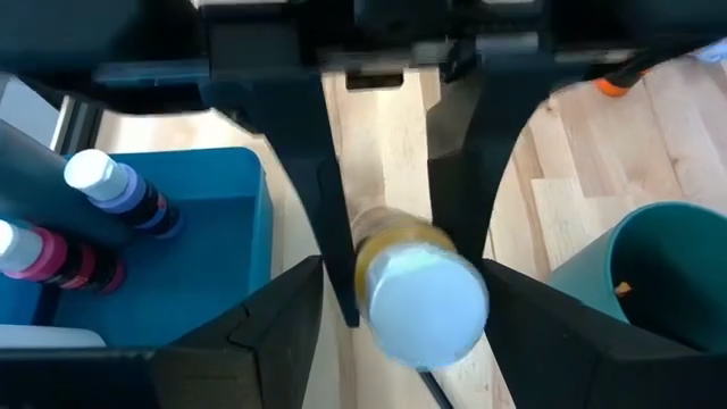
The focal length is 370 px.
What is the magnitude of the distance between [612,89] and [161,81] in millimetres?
396

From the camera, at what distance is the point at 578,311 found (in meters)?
0.071

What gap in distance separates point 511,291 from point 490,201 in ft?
0.102

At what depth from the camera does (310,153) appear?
0.097m

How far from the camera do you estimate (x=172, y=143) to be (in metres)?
0.346

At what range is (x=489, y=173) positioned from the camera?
104 mm

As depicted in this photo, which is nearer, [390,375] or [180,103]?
[180,103]

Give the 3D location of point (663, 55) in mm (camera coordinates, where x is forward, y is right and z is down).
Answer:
(115, 94, -48)

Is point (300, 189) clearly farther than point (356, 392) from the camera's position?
No

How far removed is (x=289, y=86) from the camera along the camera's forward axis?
86 mm

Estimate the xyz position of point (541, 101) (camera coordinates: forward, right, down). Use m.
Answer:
(0.096, 0.046, -0.028)

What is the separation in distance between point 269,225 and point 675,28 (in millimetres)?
263

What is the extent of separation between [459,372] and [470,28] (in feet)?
0.805

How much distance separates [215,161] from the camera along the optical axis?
277 millimetres

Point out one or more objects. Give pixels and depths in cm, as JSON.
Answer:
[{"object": "cap", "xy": [423, 307], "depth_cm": 8.0}]

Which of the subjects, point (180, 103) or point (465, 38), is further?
point (180, 103)

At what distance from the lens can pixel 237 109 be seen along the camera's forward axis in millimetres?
98

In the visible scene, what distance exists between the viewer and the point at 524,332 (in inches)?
3.11
